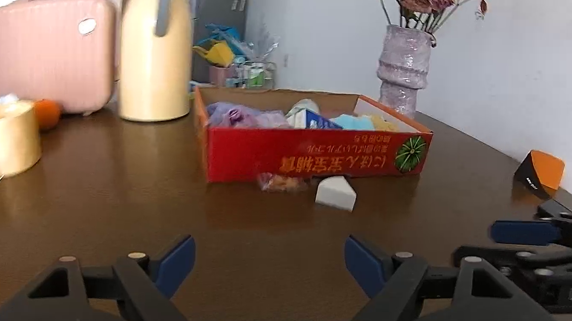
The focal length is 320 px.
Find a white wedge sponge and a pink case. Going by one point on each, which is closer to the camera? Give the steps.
White wedge sponge: at (334, 194), depth ~ 34.5 cm
Pink case: at (48, 51), depth ~ 45.4 cm
Comparison: 34.5 < 45.4
Answer: white wedge sponge
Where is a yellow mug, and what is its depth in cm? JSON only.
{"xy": [3, 145], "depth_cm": 29.1}
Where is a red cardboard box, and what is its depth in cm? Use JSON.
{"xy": [316, 155], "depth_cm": 38.3}
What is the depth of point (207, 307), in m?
0.202
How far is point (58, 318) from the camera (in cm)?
5.5
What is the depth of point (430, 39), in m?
0.673
